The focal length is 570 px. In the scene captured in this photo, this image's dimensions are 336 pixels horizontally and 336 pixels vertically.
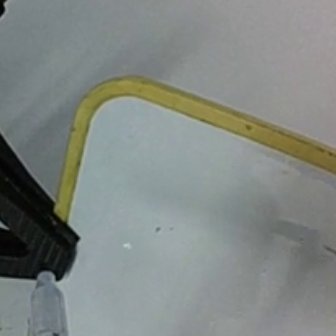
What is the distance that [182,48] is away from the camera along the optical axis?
458mm

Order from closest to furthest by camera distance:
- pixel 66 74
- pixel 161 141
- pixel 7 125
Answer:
pixel 161 141, pixel 7 125, pixel 66 74

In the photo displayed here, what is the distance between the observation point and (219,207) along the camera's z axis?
0.589ft

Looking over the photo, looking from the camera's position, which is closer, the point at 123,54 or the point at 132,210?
the point at 132,210

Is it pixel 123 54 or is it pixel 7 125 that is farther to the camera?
pixel 123 54

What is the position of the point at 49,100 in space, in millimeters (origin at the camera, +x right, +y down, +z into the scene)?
(-91, -52, 427)

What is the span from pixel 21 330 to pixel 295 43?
0.312 metres

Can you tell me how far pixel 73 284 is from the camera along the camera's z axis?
21.3cm

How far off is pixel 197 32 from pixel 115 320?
312 mm

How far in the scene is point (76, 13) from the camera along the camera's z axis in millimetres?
481

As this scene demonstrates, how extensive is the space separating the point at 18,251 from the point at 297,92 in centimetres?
29.5

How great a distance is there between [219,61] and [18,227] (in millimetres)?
295

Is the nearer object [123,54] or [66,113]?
[66,113]

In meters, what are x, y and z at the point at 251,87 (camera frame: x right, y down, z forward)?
(0.066, -0.062, 0.436)

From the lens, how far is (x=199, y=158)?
0.176 metres

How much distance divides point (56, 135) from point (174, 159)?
24.5 cm

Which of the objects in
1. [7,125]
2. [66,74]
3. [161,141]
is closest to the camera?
[161,141]

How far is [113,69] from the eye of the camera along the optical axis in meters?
0.444

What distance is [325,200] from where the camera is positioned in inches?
6.57

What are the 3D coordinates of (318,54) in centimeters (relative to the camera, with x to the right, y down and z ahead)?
(12.8, -9.2, 45.6)

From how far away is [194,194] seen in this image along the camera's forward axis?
0.181 m

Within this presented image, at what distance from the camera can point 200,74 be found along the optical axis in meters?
0.443

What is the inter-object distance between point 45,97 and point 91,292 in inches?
9.81
